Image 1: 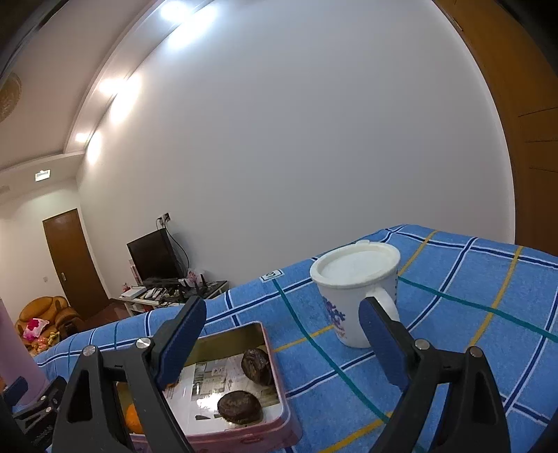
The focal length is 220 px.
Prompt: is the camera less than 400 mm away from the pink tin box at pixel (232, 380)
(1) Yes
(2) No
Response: 1

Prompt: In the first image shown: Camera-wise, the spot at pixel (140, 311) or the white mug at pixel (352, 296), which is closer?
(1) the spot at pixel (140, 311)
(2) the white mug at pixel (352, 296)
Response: 2

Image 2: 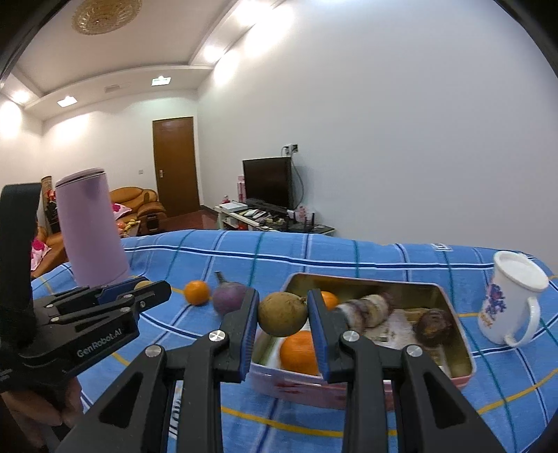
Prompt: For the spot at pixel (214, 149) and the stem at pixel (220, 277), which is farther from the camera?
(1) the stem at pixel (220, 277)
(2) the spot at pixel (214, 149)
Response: 2

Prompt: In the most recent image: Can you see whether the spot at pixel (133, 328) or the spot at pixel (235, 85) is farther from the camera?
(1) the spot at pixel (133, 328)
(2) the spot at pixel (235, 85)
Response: 2

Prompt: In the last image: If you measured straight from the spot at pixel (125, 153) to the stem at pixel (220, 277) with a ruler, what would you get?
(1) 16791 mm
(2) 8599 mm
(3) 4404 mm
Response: 3

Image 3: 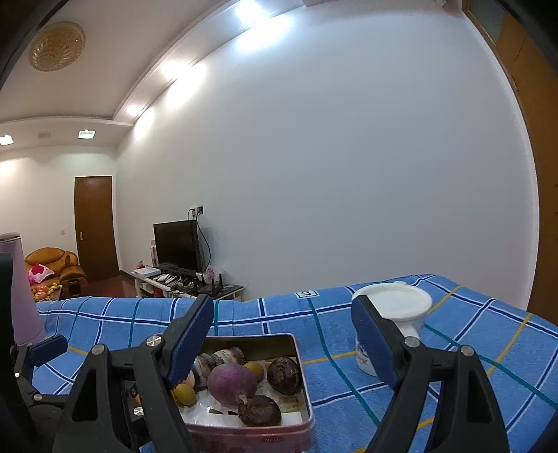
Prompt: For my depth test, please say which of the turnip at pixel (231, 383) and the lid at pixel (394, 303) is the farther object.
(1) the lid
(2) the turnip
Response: 1

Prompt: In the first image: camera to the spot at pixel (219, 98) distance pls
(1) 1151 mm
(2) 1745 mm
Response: 1

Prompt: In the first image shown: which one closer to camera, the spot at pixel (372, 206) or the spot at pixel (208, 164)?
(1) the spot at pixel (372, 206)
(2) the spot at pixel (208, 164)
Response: 1

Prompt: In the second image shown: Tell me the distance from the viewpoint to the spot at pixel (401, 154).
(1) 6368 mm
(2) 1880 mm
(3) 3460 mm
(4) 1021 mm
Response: 4

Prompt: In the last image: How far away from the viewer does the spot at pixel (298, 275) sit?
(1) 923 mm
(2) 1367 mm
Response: 2

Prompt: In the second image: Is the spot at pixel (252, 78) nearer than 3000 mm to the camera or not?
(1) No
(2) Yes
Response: 2

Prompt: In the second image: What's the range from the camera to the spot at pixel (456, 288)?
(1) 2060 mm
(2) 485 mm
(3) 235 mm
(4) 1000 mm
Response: 3

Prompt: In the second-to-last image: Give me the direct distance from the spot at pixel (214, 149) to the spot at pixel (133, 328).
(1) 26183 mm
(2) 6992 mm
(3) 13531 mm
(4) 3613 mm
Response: 4

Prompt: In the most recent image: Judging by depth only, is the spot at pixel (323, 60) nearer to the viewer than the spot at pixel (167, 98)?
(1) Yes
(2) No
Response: 1

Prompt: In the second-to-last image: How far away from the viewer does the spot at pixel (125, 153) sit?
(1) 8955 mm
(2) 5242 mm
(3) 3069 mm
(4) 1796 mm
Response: 3

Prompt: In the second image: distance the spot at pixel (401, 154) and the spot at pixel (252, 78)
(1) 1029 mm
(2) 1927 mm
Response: 2

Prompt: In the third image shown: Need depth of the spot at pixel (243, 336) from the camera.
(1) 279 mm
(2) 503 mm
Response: 1

